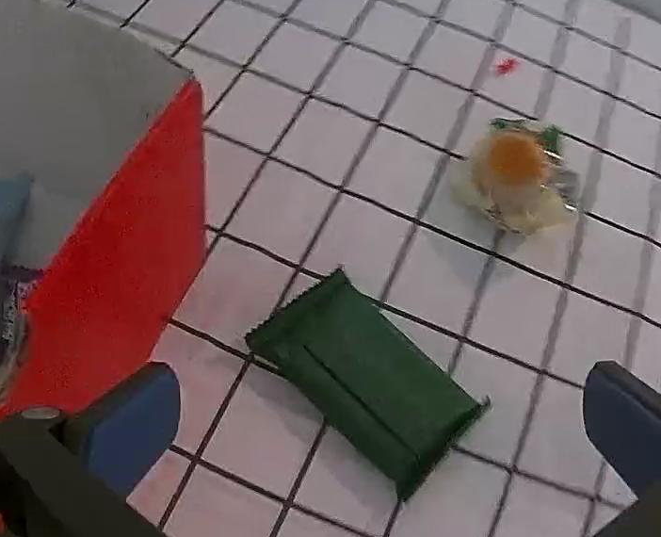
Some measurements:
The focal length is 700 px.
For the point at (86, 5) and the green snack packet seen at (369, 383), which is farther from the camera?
point at (86, 5)
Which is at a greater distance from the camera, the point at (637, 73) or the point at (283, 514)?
point at (637, 73)
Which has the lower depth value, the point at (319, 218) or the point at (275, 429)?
point at (275, 429)
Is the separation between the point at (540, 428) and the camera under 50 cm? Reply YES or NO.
YES
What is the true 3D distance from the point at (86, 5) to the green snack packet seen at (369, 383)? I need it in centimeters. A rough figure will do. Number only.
27
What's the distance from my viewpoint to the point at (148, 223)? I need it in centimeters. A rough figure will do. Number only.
22
